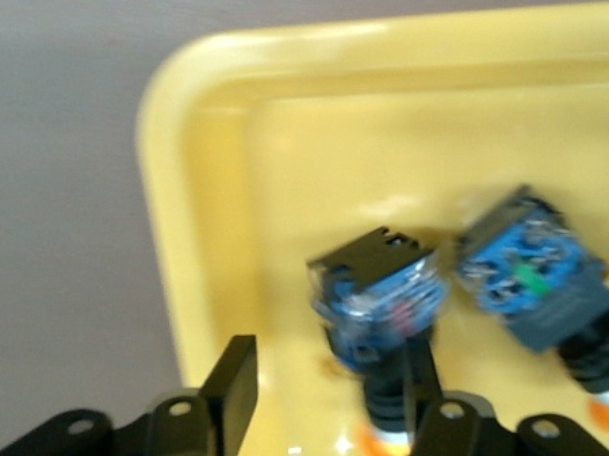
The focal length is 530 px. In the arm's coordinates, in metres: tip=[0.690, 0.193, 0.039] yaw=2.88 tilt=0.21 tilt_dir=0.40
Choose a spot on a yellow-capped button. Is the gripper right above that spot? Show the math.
Yellow-capped button: pixel (378, 297)
Going straight down, the gripper lands at: (337, 353)
Gap right in the picture ≈ 0.014 m
Gap up in the picture ≈ 0.022 m
Picture right, in the arm's axes = (cos(yaw), sin(yaw)) = (cos(2.88), sin(2.88)) = (-0.966, 0.259)
Picture up, in the arm's axes = (-sin(yaw), cos(yaw)) = (-0.259, -0.966)
Move = gap right * picture right + gap up * picture up = 0.014 * (-0.966, 0.259) + 0.022 * (-0.259, -0.966) = (-0.019, -0.018) m
New position = tip + move = (0.690, 0.193) + (-0.019, -0.018) = (0.671, 0.175) m
Distance to move = sqrt((-0.019)^2 + (-0.018)^2) = 0.026 m
Lined up (within 0.02 m)? 0.026 >= 0.02, so no
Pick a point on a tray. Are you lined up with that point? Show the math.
Tray: pixel (540, 133)
Going straight down, the gripper lands at: (337, 353)
Gap right in the picture ≈ 0.064 m
Gap up in the picture ≈ 0.068 m
Picture right, in the arm's axes = (cos(yaw), sin(yaw)) = (cos(2.88), sin(2.88)) = (-0.966, 0.259)
Picture up, in the arm's axes = (-sin(yaw), cos(yaw)) = (-0.259, -0.966)
Move = gap right * picture right + gap up * picture up = 0.064 * (-0.966, 0.259) + 0.068 * (-0.259, -0.966) = (-0.079, -0.049) m
New position = tip + move = (0.690, 0.193) + (-0.079, -0.049) = (0.611, 0.144) m
Distance to move = sqrt((-0.079)^2 + (-0.049)^2) = 0.093 m
Lined up (within 0.02 m)? 0.093 >= 0.02, so no
